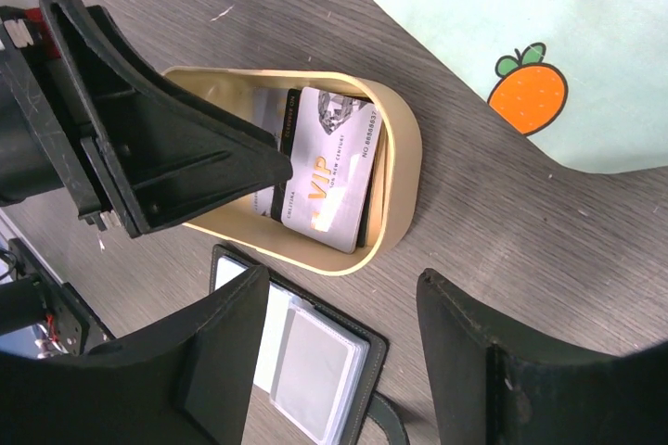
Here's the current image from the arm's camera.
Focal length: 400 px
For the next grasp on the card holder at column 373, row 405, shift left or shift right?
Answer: Right
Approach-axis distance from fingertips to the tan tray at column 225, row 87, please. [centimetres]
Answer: 15.5 centimetres
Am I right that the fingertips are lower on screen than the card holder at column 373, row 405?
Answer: No
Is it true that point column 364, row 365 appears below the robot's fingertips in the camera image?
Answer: Yes
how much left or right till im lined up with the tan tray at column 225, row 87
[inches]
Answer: Left: 3.0 inches
